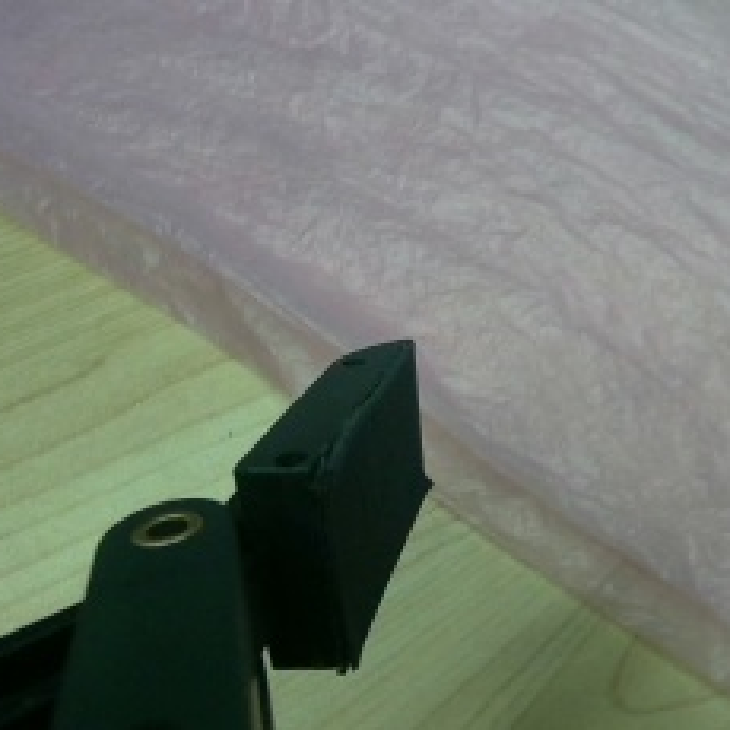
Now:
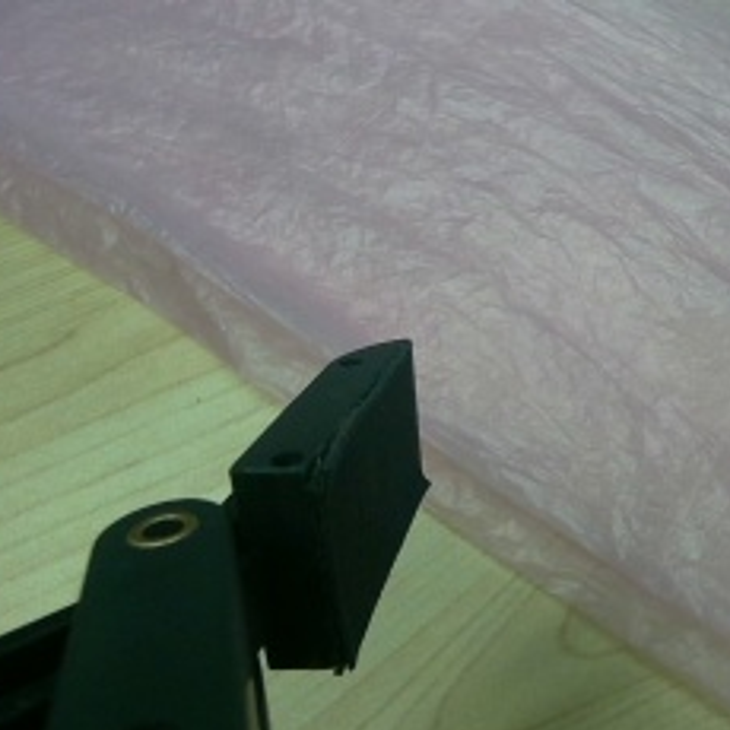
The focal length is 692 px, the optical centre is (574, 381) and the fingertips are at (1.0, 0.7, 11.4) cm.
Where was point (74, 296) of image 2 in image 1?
[102, 322]
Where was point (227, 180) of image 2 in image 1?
[270, 196]
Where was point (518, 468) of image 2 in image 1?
[590, 496]
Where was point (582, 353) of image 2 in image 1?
[645, 373]
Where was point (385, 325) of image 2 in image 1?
[441, 345]
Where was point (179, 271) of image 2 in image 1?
[225, 292]
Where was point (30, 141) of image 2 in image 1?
[70, 160]
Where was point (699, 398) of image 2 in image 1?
out of view
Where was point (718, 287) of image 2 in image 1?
out of view
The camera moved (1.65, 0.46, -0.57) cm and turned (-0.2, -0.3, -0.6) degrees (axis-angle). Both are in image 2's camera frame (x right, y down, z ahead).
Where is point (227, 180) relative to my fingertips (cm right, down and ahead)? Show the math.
In image 1: (270, 196)
Lens distortion: small
Corrected for the turn = (270, 196) rotated by (0.2, 0.3, 0.6) degrees = (276, 191)
Disparity in x = 276 - 227 = 49 px
Pixels from centre = 276 - 574 = -298 px
Depth = (focal length · move right - pixels from centre · move ahead) / disparity = (692 · 1.65 - (-298) · (-0.57)) / 49 = (1141.8 - 169.86) / 49 = 971.94 / 49 = 19.8 cm
Right of the camera = (x - centre x) · depth / focal length = (227 - 574) · 19.8 / 692 = -9.9 cm
Down from the camera = (y - centre y) · depth / focal length = (180 - 381) · 19.8 / 692 = -5.8 cm
From the fingertips = (right, down, depth) - fingertips = (-9.9, -5.8, 19.8) - (1.0, 0.7, 11.4) = (-10.9, -6.5, 8.4) cm
Is that point where the fingertips would close? no
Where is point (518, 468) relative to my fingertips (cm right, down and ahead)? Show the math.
In image 1: (590, 496)
Lens distortion: small
Corrected for the turn = (590, 496) rotated by (0.2, 0.3, 0.6) degrees = (592, 494)
Disparity in x = 592 - 518 = 74 px
Pixels from centre = 592 - 574 = 18 px
Depth = (focal length · move right - pixels from centre · move ahead) / disparity = (692 · 1.65 - 18 · (-0.57)) / 74 = (1141.8 - (-10.26)) / 74 = 1152.06 / 74 = 15.6 cm
Right of the camera = (x - centre x) · depth / focal length = (518 - 574) · 15.6 / 692 = -1.3 cm
Down from the camera = (y - centre y) · depth / focal length = (468 - 381) · 15.6 / 692 = 2.0 cm
From the fingertips = (right, down, depth) - fingertips = (-1.3, 2.0, 15.6) - (1.0, 0.7, 11.4) = (-2.3, 1.3, 4.2) cm
Is that point where the fingertips would close? no
